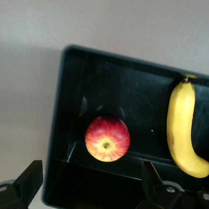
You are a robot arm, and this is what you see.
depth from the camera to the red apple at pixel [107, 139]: 25.7cm
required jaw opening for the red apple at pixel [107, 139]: 7.2cm
